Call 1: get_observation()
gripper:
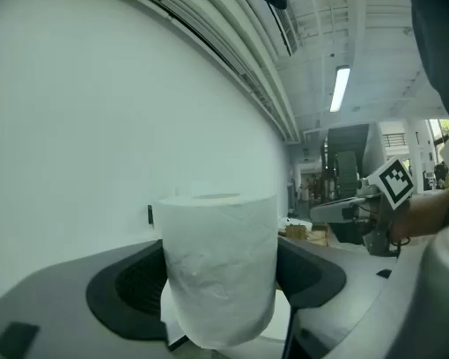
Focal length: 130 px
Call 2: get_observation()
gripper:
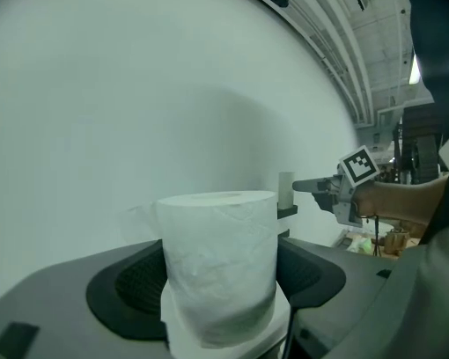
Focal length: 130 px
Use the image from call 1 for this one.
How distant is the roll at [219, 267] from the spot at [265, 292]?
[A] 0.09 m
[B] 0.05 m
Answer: B
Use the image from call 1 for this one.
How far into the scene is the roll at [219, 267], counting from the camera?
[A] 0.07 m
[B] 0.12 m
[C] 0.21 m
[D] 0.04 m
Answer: A
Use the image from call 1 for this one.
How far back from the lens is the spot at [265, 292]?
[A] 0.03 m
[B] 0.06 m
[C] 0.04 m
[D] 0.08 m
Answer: D
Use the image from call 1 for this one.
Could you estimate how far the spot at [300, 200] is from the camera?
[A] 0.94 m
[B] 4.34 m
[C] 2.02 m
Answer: B
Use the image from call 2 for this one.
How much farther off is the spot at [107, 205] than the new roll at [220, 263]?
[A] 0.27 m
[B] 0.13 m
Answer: B
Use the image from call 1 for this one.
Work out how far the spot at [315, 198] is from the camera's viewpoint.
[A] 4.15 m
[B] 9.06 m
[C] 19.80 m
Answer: A
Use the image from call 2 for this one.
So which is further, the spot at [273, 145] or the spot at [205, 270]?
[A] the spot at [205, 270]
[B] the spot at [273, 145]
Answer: B
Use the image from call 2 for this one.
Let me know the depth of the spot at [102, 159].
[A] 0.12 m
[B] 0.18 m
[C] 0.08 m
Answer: B
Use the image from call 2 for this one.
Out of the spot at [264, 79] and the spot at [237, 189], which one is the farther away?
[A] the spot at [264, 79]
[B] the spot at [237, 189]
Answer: A
